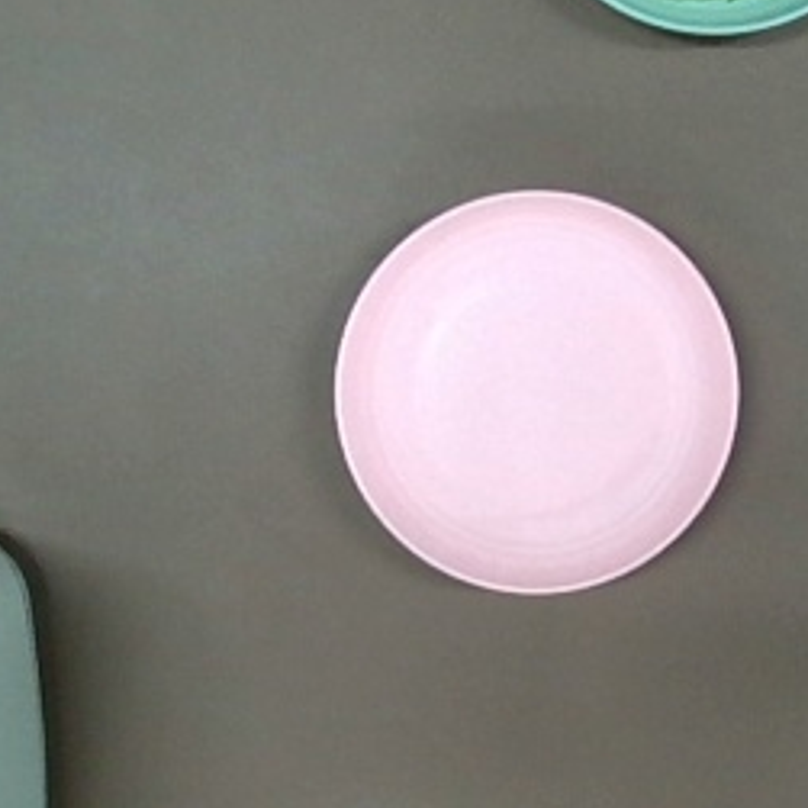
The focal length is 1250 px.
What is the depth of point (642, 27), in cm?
61.7
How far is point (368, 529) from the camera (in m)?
0.652
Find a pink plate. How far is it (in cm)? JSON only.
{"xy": [535, 391], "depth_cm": 63.6}
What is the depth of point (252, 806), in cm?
67.1
